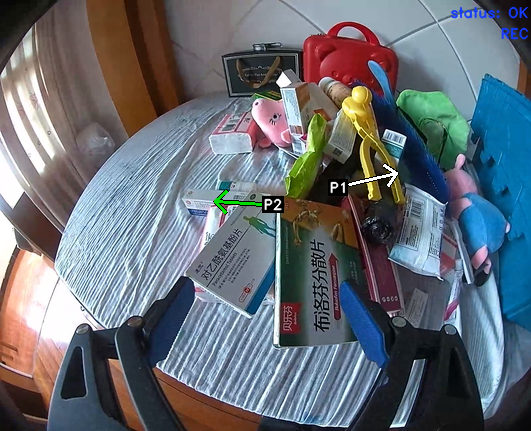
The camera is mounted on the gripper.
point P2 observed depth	27.6 cm.
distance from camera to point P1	21.2 cm.
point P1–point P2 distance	24.3 cm.
